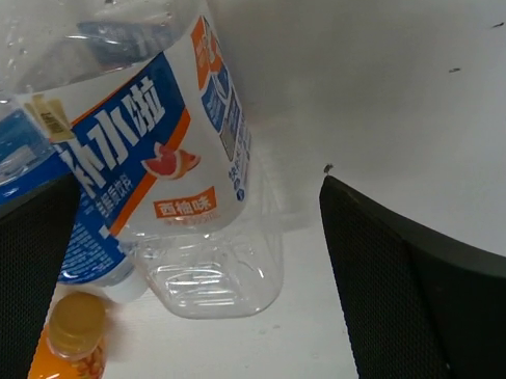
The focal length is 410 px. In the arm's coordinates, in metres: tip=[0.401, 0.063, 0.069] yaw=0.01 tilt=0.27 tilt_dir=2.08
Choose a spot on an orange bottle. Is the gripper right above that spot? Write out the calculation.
Orange bottle: pixel (75, 337)
Going straight down, the gripper lands at: (198, 181)
Offset right in the picture: about -0.098 m
Offset up in the picture: about -0.189 m
Picture right, in the arm's axes = (cos(yaw), sin(yaw)) = (cos(0.01), sin(0.01)) = (1.000, 0.010)
Picture up, in the arm's axes = (-sin(yaw), cos(yaw)) = (-0.010, 1.000)
Move = offset right * picture right + offset up * picture up = -0.098 * (1.000, 0.010) + (-0.189) * (-0.010, 1.000) = (-0.096, -0.190) m
New position = tip + move = (0.401, 0.063) + (-0.096, -0.190) = (0.305, -0.127) m
Distance to move = sqrt((-0.096)^2 + (-0.190)^2) = 0.213 m
Lined up (within 0.02 m)? 0.213 >= 0.02, so no
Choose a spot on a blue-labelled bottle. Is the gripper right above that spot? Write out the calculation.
Blue-labelled bottle: pixel (97, 240)
Going straight down, the gripper lands at: (198, 181)
Offset right in the picture: about -0.045 m
Offset up in the picture: about -0.039 m
Picture right, in the arm's axes = (cos(yaw), sin(yaw)) = (cos(0.01), sin(0.01)) = (1.000, 0.010)
Picture up, in the arm's axes = (-sin(yaw), cos(yaw)) = (-0.010, 1.000)
Move = offset right * picture right + offset up * picture up = -0.045 * (1.000, 0.010) + (-0.039) * (-0.010, 1.000) = (-0.045, -0.039) m
New position = tip + move = (0.401, 0.063) + (-0.045, -0.039) = (0.356, 0.024) m
Distance to move = sqrt((-0.045)^2 + (-0.039)^2) = 0.060 m
Lined up (within 0.02 m)? 0.060 >= 0.02, so no
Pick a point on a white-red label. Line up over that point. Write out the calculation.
White-red label: pixel (163, 139)
Going straight down, the gripper lands at: (198, 181)
Offset right in the picture: about -0.009 m
Offset up in the picture: about 0.027 m
Picture right, in the arm's axes = (cos(yaw), sin(yaw)) = (cos(0.01), sin(0.01)) = (1.000, 0.010)
Picture up, in the arm's axes = (-sin(yaw), cos(yaw)) = (-0.010, 1.000)
Move = offset right * picture right + offset up * picture up = -0.009 * (1.000, 0.010) + 0.027 * (-0.010, 1.000) = (-0.009, 0.027) m
New position = tip + move = (0.401, 0.063) + (-0.009, 0.027) = (0.392, 0.090) m
Distance to move = sqrt((-0.009)^2 + 0.027^2) = 0.028 m
Already lined up (within 0.02 m)? 0.028 >= 0.02, so no
